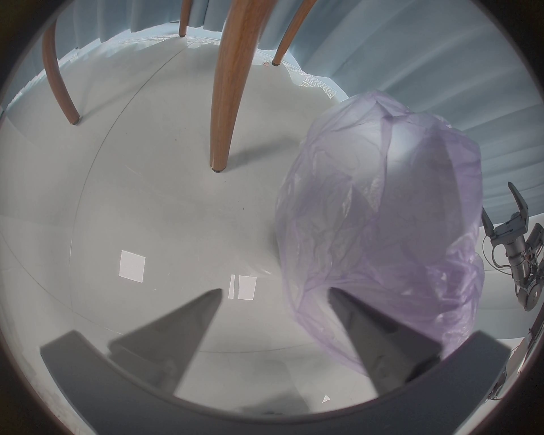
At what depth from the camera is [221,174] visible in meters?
0.235

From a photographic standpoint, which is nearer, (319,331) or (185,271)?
(185,271)

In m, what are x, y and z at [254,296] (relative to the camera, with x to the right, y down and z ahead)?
(-0.030, 0.131, 0.223)

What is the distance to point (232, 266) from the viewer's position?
220 mm

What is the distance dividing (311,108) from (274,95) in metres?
0.113

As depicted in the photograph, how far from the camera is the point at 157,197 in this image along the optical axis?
0.623ft

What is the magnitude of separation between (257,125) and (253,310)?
1.147 feet

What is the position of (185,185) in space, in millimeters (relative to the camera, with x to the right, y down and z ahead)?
(-138, -51, 209)

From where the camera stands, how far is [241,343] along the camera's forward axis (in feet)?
0.652

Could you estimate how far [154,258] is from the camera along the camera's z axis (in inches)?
6.89

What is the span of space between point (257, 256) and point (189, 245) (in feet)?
0.360

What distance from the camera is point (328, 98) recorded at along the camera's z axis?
388mm

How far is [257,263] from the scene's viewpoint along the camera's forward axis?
0.236 meters

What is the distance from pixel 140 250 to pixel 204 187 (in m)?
0.140

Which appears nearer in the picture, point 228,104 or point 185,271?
point 228,104

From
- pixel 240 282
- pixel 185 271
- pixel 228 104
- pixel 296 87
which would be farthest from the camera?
pixel 296 87

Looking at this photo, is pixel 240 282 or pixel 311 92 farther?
pixel 311 92

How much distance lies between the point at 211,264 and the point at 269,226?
114mm

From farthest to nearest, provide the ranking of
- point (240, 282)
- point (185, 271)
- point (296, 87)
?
point (296, 87)
point (240, 282)
point (185, 271)

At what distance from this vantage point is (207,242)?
211 millimetres

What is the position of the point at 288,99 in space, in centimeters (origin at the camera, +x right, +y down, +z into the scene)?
(4.1, -30.6, 31.6)

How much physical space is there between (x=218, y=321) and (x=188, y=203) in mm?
193

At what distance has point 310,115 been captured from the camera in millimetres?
337
